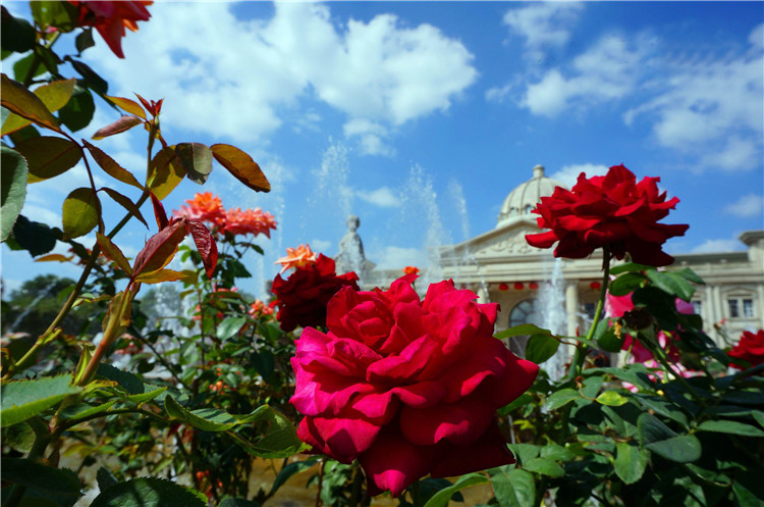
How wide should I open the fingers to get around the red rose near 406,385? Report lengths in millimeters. 121
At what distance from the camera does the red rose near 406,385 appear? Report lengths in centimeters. 33.6
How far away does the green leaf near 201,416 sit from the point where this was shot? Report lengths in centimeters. 34.0
